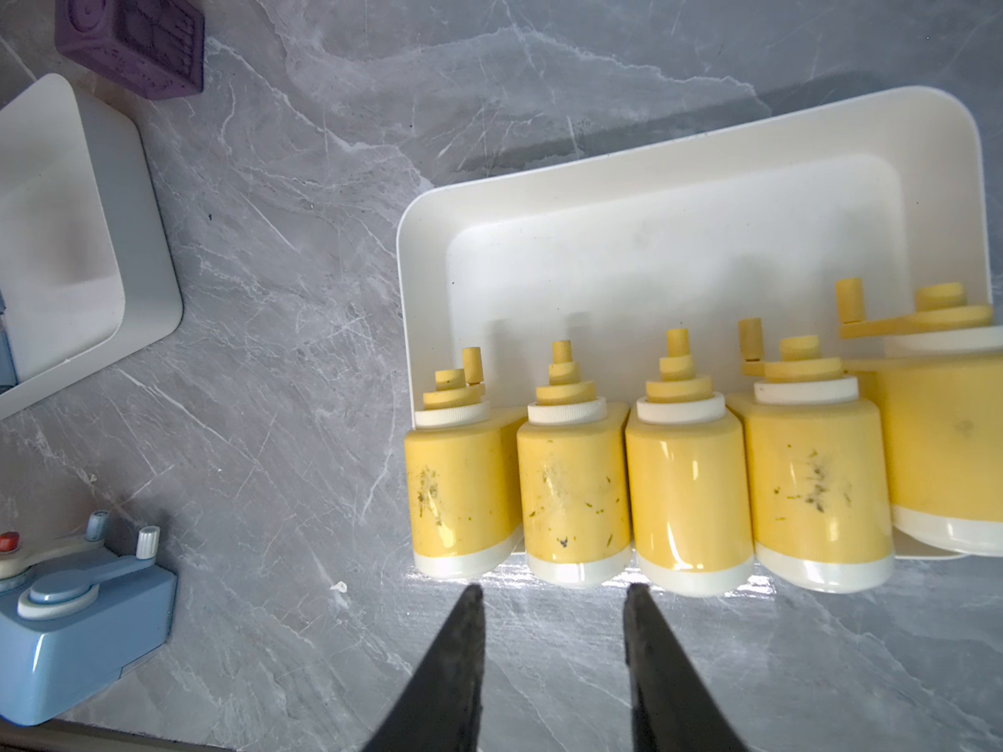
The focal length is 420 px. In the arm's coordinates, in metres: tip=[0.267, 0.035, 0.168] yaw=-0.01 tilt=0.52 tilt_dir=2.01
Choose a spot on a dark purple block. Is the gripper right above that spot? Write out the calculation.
Dark purple block: at (136, 40)
Going straight down, the gripper lands at: (602, 504)
Error right in the picture: about -0.322 m
Error up in the picture: about 0.253 m
Picture right, in the arm's axes = (cos(yaw), sin(yaw)) = (cos(-0.01), sin(-0.01)) = (1.000, -0.010)
Picture up, in the arm's axes = (-sin(yaw), cos(yaw)) = (0.010, 1.000)
Move = error right * picture right + error up * picture up = -0.322 * (1.000, -0.010) + 0.253 * (0.010, 1.000) = (-0.319, 0.256) m
New position = tip + move = (0.267, 0.035) + (-0.319, 0.256) = (-0.052, 0.291) m
Length of the move = sqrt((-0.319)^2 + 0.256^2) = 0.409 m
Lined up (within 0.02 m)? 0.409 >= 0.02, so no
